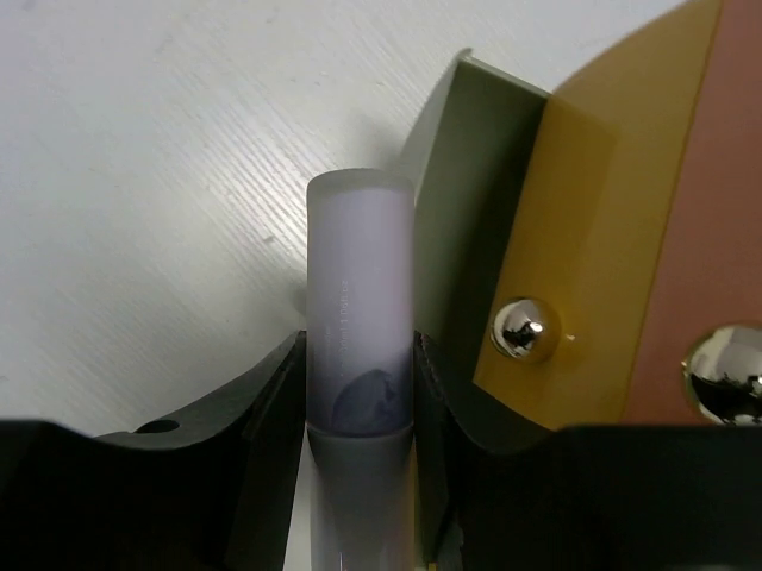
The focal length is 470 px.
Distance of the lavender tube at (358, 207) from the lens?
4.8 inches
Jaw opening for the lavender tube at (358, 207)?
1.1 inches
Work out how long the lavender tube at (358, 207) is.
2.8 inches
